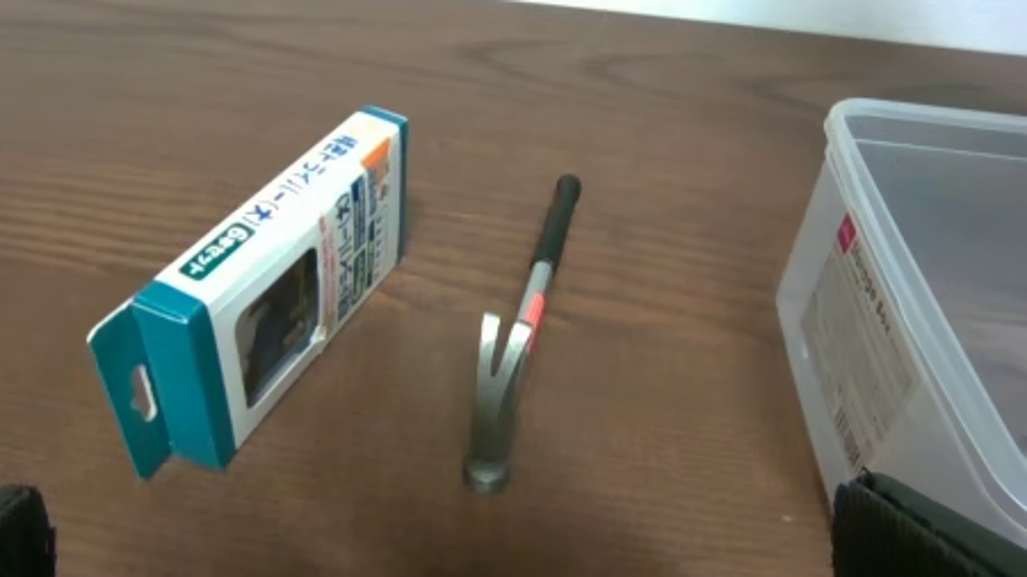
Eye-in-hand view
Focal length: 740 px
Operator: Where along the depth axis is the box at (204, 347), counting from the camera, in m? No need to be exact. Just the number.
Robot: 0.22
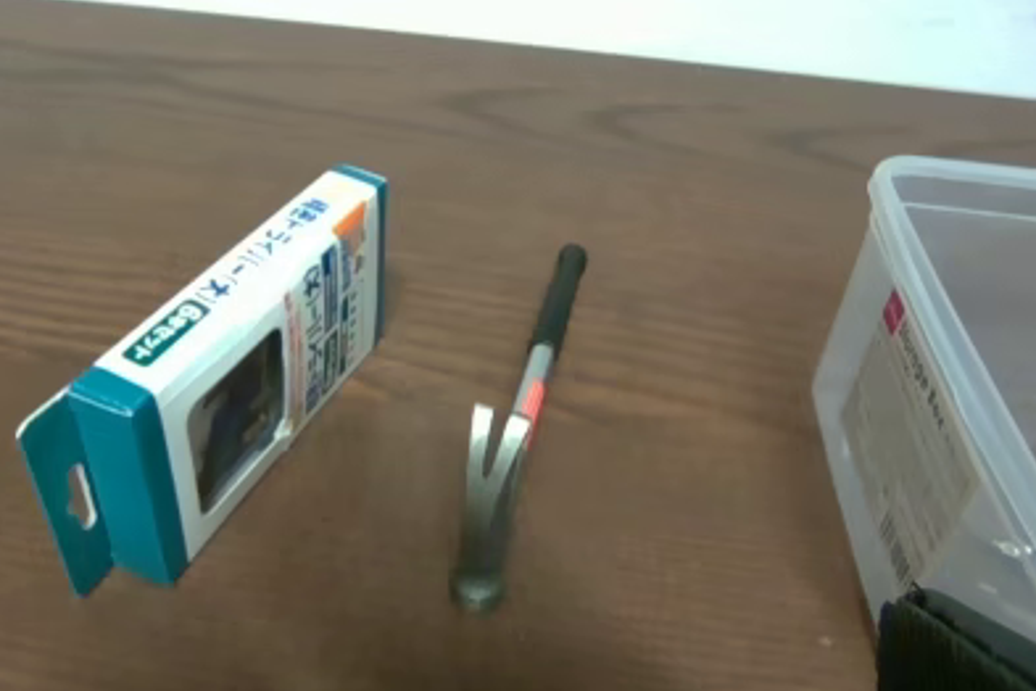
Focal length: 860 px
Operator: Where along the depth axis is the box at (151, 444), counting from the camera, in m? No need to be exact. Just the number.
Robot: 0.22
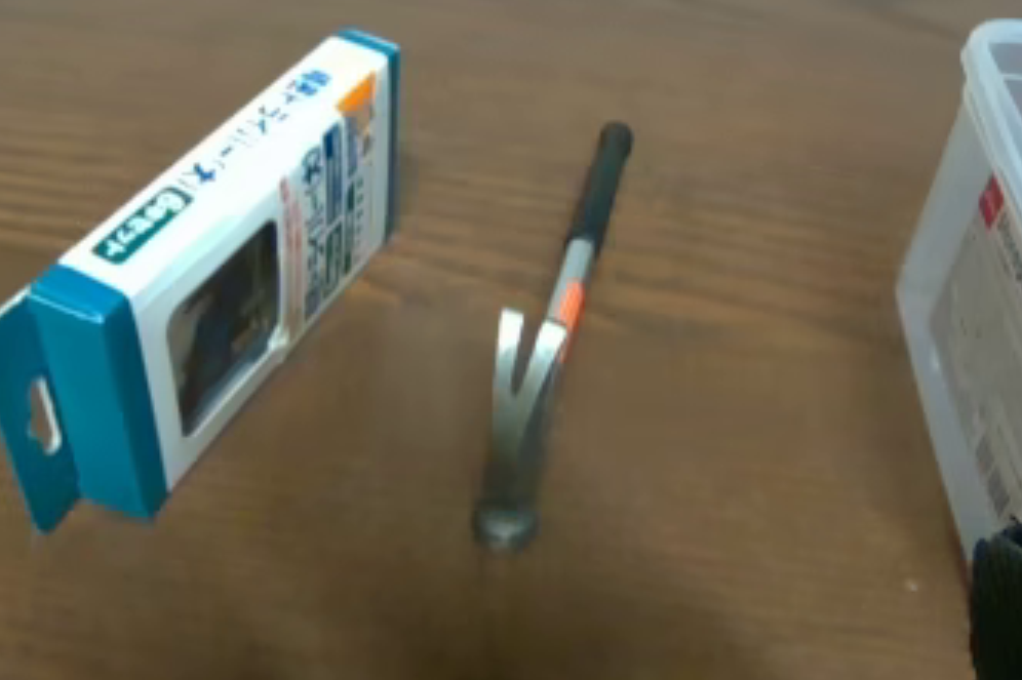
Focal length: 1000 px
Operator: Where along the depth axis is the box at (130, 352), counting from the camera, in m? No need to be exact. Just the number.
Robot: 0.23
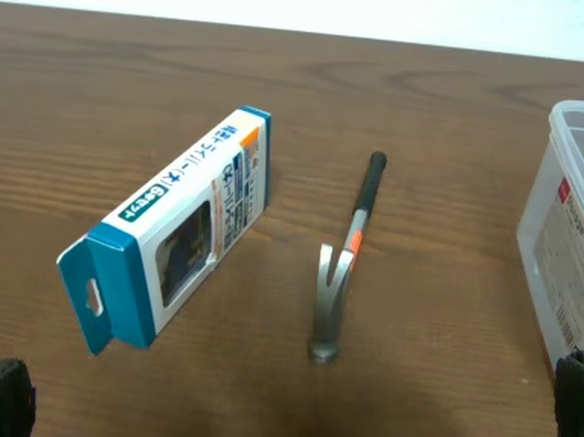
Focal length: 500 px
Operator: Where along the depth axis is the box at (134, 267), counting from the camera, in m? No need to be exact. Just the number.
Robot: 0.22
